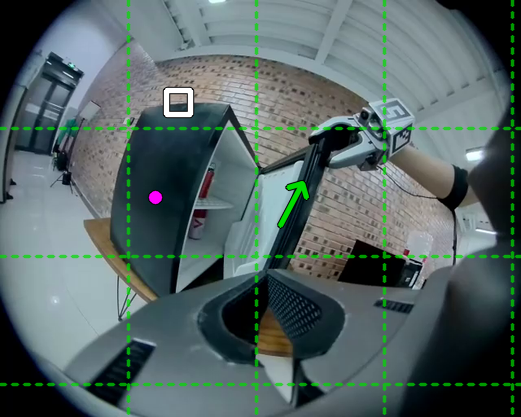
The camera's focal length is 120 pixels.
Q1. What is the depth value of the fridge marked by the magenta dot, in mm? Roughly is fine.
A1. 207

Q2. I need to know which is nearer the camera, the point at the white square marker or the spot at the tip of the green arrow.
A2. spot at the tip of the green arrow

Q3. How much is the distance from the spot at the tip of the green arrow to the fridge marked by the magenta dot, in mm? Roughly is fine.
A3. 291

